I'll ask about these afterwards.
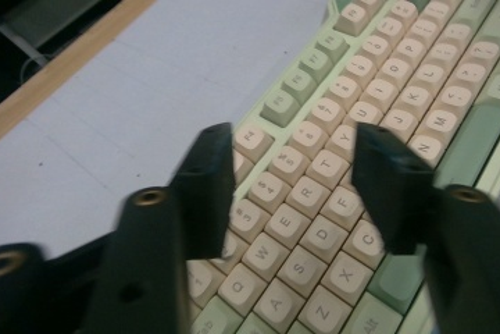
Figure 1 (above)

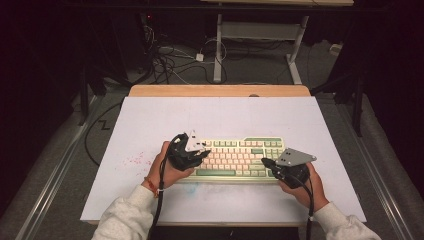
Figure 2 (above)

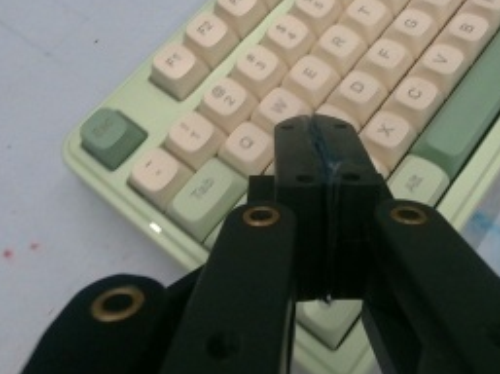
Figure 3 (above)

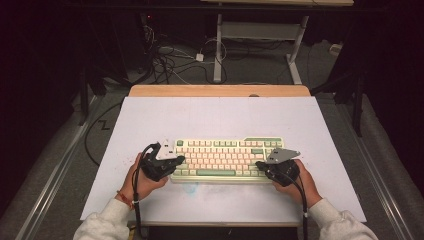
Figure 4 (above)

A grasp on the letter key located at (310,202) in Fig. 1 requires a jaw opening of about 0.016 m.
